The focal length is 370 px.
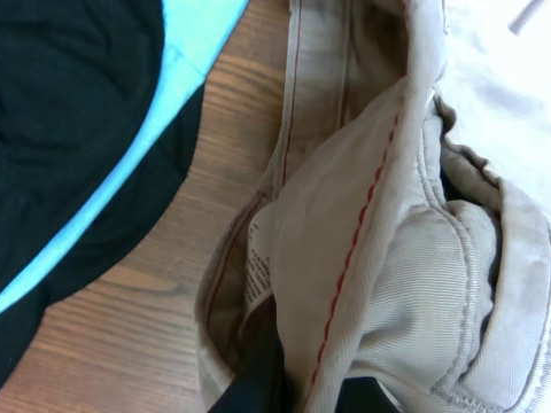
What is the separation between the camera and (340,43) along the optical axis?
22.9cm

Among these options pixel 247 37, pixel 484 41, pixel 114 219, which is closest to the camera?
pixel 484 41

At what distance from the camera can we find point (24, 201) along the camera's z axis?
9.94 inches

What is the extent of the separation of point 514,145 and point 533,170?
0.02 metres

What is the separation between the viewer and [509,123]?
0.22 m

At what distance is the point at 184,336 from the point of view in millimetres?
280

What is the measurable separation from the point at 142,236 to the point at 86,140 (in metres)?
0.07

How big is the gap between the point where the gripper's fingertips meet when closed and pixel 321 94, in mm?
176

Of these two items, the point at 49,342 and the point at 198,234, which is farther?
the point at 49,342

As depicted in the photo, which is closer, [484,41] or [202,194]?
[484,41]

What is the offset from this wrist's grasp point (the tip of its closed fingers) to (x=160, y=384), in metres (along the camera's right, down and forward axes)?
(-0.094, 0.101, 0.193)

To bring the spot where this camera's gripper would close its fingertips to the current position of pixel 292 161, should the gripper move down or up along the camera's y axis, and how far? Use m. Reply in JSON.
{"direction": "up", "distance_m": 0.063}

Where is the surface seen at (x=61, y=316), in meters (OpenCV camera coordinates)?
(-0.156, 0.080, 0.285)

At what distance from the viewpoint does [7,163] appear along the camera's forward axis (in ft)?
0.81

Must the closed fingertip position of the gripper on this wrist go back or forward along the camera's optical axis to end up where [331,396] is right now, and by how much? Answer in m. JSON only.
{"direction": "back", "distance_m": 0.029}

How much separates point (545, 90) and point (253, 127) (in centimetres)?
18.5

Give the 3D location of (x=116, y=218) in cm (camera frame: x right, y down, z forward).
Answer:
(-10.7, 0.8, 26.3)

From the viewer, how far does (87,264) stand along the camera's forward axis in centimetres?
27.2

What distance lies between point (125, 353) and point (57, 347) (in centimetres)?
5.0

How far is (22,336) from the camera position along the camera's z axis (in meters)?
0.28

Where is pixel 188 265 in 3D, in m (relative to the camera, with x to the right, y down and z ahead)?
(-0.061, 0.042, 0.271)

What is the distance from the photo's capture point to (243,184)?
0.26m

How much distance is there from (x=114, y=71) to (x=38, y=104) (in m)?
0.05

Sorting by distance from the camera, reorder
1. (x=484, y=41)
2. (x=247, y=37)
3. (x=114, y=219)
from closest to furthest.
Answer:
(x=484, y=41) → (x=247, y=37) → (x=114, y=219)

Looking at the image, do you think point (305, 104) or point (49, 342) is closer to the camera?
point (305, 104)

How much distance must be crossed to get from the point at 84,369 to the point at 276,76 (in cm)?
25.7

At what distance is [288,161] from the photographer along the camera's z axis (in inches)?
9.49
